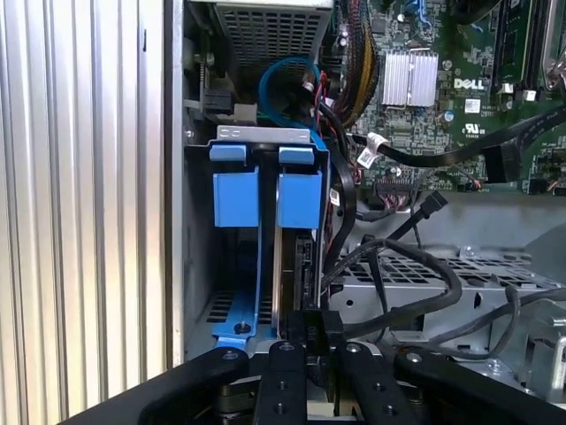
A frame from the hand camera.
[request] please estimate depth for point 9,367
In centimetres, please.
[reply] 33.2 cm
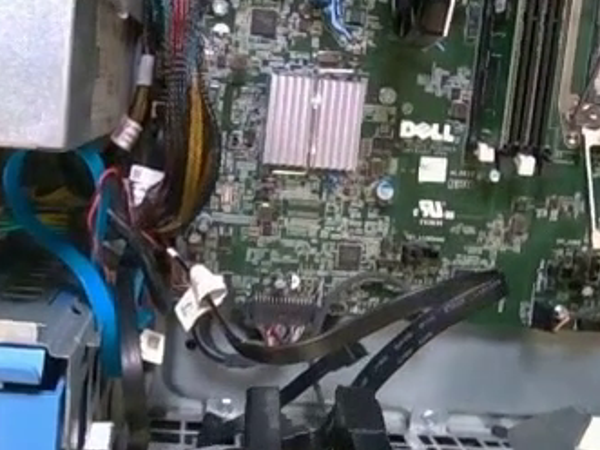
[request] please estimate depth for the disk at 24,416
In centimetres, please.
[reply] 20.2 cm
